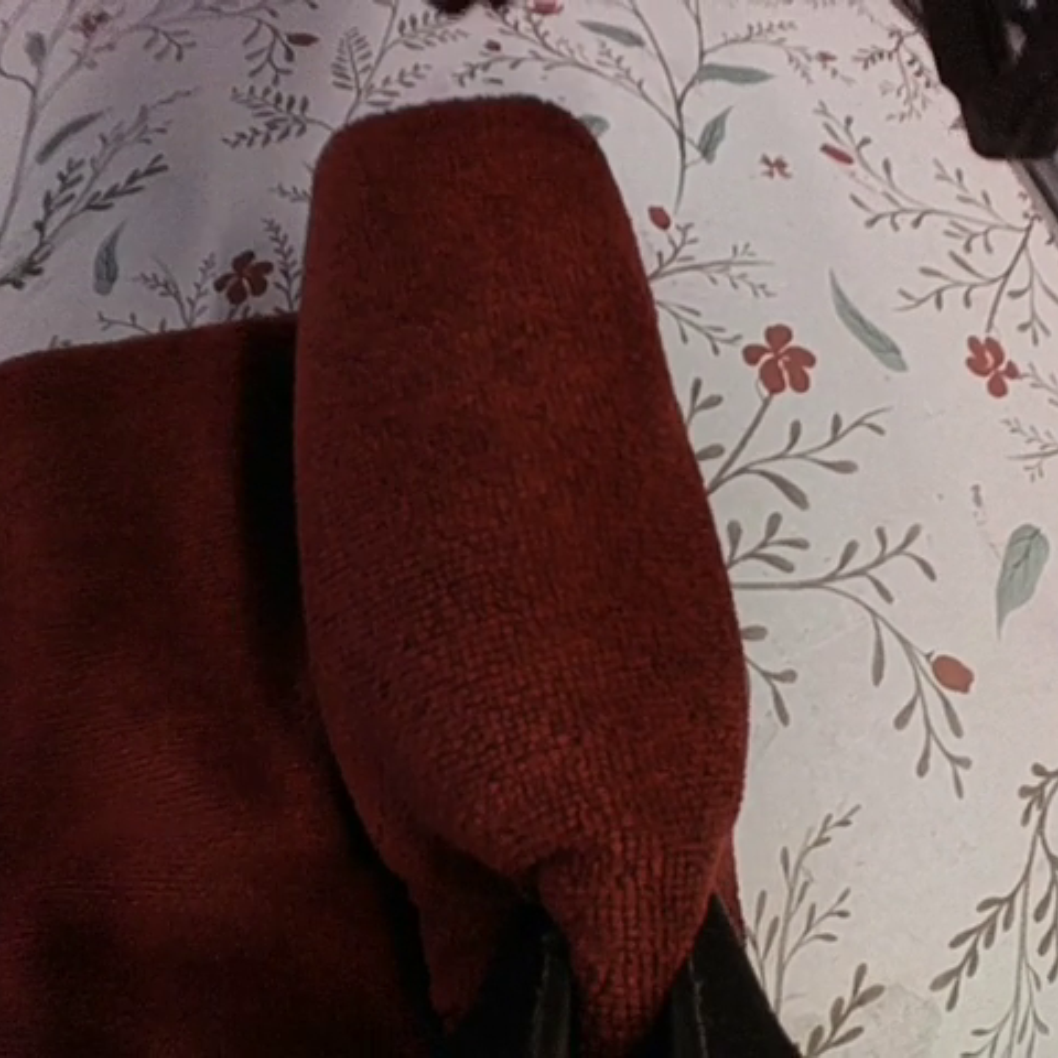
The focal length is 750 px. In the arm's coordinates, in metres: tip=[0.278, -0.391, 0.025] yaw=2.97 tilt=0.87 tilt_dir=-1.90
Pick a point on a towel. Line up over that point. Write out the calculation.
Towel: at (331, 671)
Spot straight below the gripper: (619, 898)
Gap right in the picture ≈ -0.038 m
Gap up in the picture ≈ 0.027 m
Picture right, in the arm's axes = (cos(yaw), sin(yaw)) = (cos(2.97), sin(2.97)) = (-0.985, 0.171)
Picture up, in the arm's axes = (-sin(yaw), cos(yaw)) = (-0.171, -0.985)
Move = gap right × picture right + gap up × picture up = -0.038 × (-0.985, 0.171) + 0.027 × (-0.171, -0.985) = (0.033, -0.033) m
Target = tip + move = (0.278, -0.391) + (0.033, -0.033) = (0.311, -0.424) m
Length of the move = √(0.033² + (-0.033)²) = 0.047 m
Lined up before moving (within 0.02 m)? 0.047 ≥ 0.02, so no
